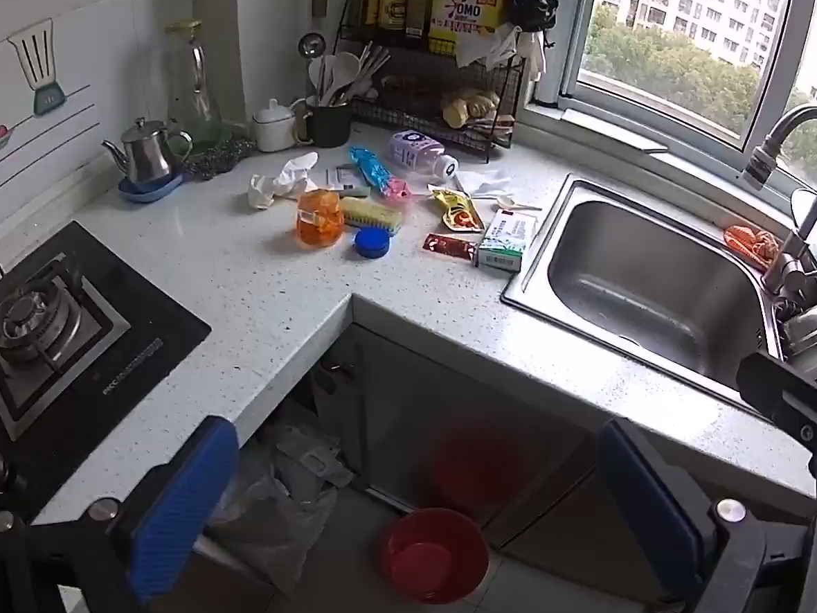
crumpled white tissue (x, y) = 278,180
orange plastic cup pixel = 318,218
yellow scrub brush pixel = 371,212
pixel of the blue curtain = no blue curtain in view
